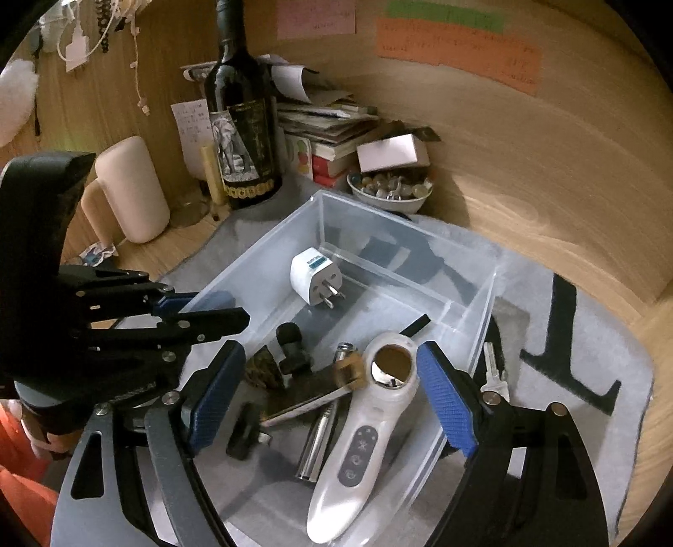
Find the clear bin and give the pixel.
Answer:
(253, 257)

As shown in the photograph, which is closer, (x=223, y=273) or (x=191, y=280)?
(x=223, y=273)

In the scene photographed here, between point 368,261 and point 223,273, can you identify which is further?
point 368,261

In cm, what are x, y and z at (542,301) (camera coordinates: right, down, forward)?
(23.9, 2.5, 21.9)

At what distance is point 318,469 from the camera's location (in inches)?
5.05

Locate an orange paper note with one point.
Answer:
(459, 51)

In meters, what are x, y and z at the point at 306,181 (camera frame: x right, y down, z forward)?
(-0.031, -0.124, 0.311)

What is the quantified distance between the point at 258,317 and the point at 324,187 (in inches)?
6.85

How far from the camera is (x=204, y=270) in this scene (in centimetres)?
26.2

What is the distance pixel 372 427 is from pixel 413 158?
0.847 ft

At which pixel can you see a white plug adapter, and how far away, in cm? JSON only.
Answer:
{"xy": [313, 276], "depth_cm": 20.1}

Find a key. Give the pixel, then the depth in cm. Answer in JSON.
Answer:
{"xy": [492, 370], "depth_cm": 17.7}

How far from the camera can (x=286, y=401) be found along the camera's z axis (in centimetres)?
15.3

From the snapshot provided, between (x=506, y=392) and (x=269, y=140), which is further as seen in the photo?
(x=269, y=140)

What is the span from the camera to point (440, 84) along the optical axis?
22.8 cm

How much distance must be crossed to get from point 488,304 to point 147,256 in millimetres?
390

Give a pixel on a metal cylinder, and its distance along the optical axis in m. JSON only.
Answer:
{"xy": [320, 438], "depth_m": 0.142}

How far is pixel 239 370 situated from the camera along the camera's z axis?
0.333 ft

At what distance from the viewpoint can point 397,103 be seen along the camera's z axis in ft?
0.916

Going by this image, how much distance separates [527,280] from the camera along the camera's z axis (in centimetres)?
23.6

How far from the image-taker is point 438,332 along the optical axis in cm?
20.7

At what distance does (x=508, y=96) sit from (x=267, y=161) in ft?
0.963
